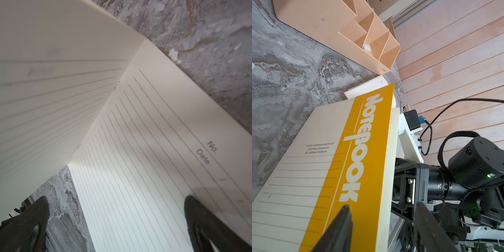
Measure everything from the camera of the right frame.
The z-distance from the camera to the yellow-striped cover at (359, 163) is 0.128 metres.
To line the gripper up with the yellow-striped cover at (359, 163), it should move 0.021 metres to the left and 0.004 metres up.
